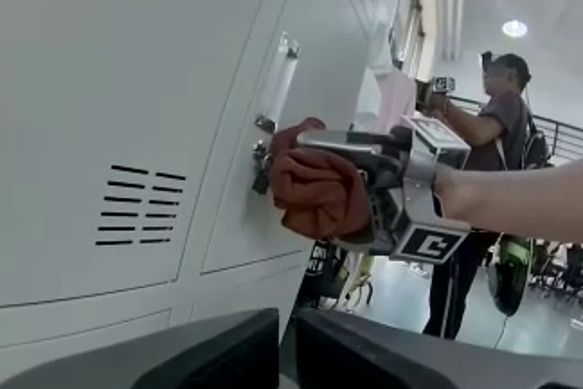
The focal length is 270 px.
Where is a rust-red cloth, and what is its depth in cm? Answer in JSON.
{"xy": [317, 188], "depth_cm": 25.0}
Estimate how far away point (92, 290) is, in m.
0.170
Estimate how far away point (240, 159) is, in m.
0.271
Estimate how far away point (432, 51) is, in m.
4.135
